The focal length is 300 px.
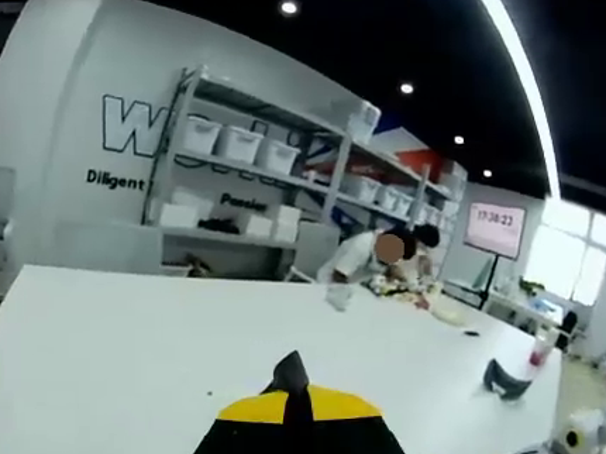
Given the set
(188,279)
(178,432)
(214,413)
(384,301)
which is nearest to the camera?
(178,432)

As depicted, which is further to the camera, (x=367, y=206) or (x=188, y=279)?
(x=367, y=206)

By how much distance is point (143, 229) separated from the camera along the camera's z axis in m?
0.981

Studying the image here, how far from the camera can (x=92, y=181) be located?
1.973 m

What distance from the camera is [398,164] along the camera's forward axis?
3.237 m

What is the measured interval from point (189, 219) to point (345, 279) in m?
1.177

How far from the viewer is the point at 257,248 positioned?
2.963m

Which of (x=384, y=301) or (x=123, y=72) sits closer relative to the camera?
(x=384, y=301)

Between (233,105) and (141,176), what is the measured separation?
100.1 centimetres

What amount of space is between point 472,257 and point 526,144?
2098mm

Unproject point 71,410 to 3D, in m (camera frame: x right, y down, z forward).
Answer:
(-0.359, 0.270, 0.286)

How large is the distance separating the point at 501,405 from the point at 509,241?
1426 millimetres

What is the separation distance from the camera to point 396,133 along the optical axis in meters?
4.155

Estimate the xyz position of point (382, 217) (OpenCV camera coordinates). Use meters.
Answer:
(1.032, -0.129, 3.797)

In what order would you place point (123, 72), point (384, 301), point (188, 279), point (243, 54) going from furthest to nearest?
point (243, 54) > point (123, 72) > point (384, 301) > point (188, 279)

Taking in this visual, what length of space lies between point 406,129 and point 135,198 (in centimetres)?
378.8

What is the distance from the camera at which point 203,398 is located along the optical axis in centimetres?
44.9

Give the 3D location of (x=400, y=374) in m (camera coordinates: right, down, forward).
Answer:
(0.270, 0.396, 0.714)

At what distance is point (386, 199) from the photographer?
3.286 metres

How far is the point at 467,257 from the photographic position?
178.88 inches

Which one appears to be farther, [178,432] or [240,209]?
[240,209]

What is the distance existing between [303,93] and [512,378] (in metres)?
3.152

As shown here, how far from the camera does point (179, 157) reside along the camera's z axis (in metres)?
2.432
